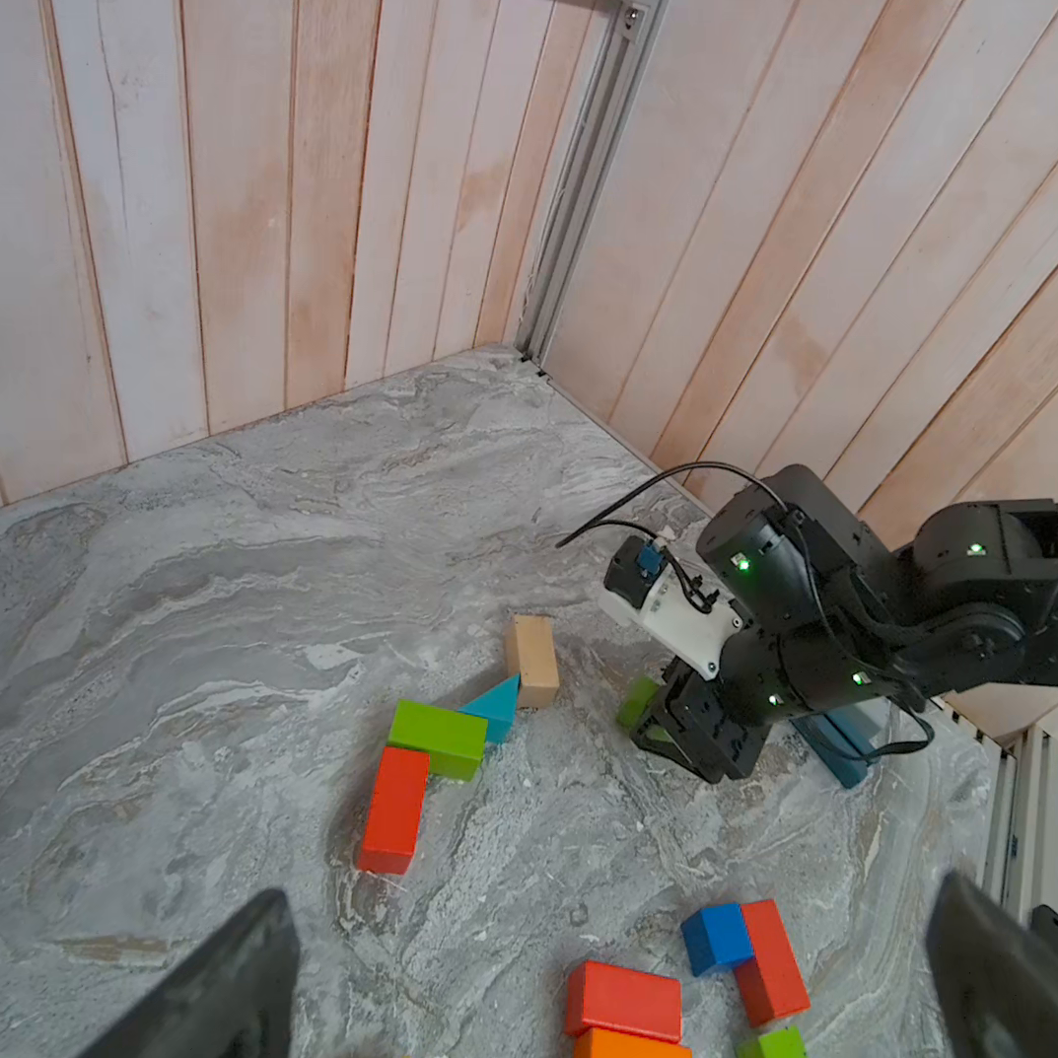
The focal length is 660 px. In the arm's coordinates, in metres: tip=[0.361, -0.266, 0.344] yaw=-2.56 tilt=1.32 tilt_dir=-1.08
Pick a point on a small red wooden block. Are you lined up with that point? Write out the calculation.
Small red wooden block: pixel (388, 844)
Where the gripper would land if lowered vertically: below the image
Offset right in the image ≈ -0.026 m
Offset up in the image ≈ 0.130 m
Image right, in the arm's axes = (cos(yaw), sin(yaw)) = (cos(-2.56), sin(-2.56)) = (-0.836, -0.549)
Image up, in the arm's axes = (-sin(yaw), cos(yaw)) = (0.549, -0.836)
Move = offset right × image right + offset up × image up = -0.026 × (-0.836, -0.549) + 0.130 × (0.549, -0.836) = (0.093, -0.094) m
Goal = tip + move = (0.361, -0.266) + (0.093, -0.094) = (0.454, -0.360) m
Length of the move = √(0.093² + (-0.094)²) = 0.132 m
Lined up (within 0.02 m)? 0.132 ≥ 0.02, so no
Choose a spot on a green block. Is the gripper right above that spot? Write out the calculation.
Green block: pixel (442, 733)
Where the gripper would land if lowered vertically: below the image
Offset right in the image ≈ -0.009 m
Offset up in the image ≈ 0.200 m
Image right, in the arm's axes = (cos(yaw), sin(yaw)) = (cos(-2.56), sin(-2.56)) = (-0.836, -0.549)
Image up, in the arm's axes = (-sin(yaw), cos(yaw)) = (0.549, -0.836)
Move = offset right × image right + offset up × image up = -0.009 × (-0.836, -0.549) + 0.200 × (0.549, -0.836) = (0.117, -0.162) m
Goal = tip + move = (0.361, -0.266) + (0.117, -0.162) = (0.478, -0.428) m
Length of the move = √(0.117² + (-0.162)²) = 0.200 m
Lined up (within 0.02 m)? 0.200 ≥ 0.02, so no
